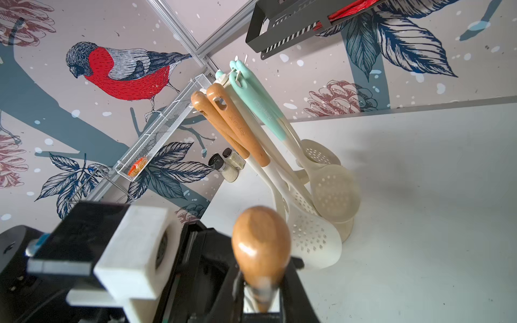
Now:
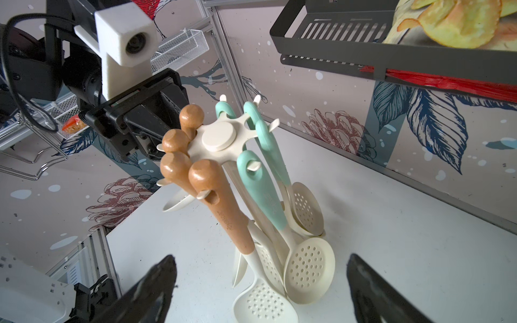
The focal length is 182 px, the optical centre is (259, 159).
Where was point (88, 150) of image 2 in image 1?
[147, 193]
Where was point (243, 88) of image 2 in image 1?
hidden
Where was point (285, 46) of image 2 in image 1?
[259, 44]
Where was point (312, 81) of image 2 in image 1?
[296, 70]
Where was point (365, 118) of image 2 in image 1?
[351, 75]
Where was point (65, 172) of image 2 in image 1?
hidden
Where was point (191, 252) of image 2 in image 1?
hidden
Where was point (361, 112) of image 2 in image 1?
[345, 72]
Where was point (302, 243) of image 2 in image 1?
[321, 172]
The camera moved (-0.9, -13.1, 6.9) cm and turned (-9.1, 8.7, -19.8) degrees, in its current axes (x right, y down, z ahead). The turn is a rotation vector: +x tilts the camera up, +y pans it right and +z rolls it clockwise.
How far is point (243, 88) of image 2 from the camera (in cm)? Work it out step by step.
In image 1: hidden, so can't triangulate
Depth ≈ 83.0 cm
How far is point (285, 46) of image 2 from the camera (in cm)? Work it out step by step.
In image 1: (259, 44)
Lens distortion: small, but non-square pixels can throw off triangulation
Depth ≈ 32.7 cm
